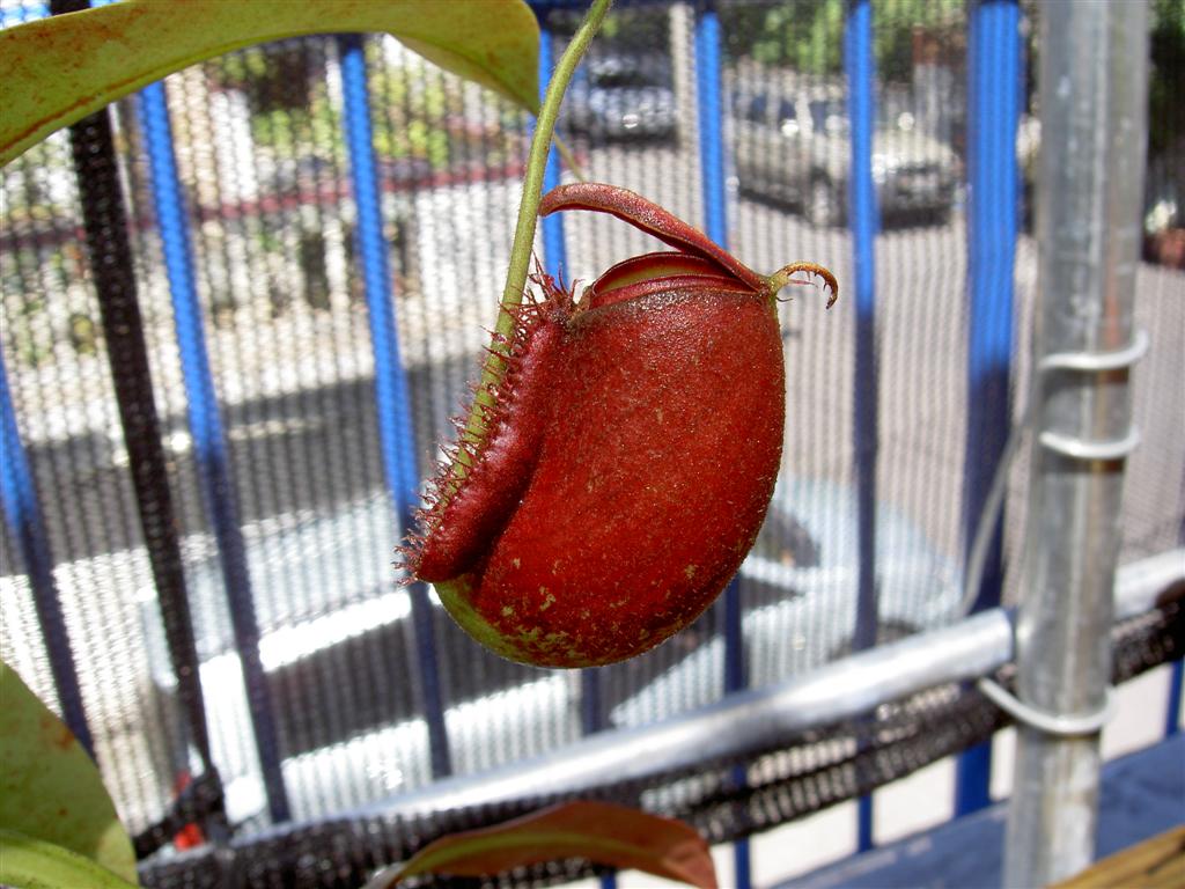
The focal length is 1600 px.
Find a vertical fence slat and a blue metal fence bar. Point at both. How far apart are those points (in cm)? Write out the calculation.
Vertical fence slat: pixel (391, 373), depth ≈ 90.5 cm
Blue metal fence bar: pixel (208, 433), depth ≈ 86.2 cm
Gap across the image ≈ 9.9 cm
Depth gap = 90.5 − 86.2 = 4.3 cm
Straight-line distance = √(gap across the image² + depth gap²) = √(9.9² + 4.3²) = 10.8 cm
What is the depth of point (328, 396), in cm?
90.1
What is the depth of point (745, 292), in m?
0.537
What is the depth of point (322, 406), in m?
0.902
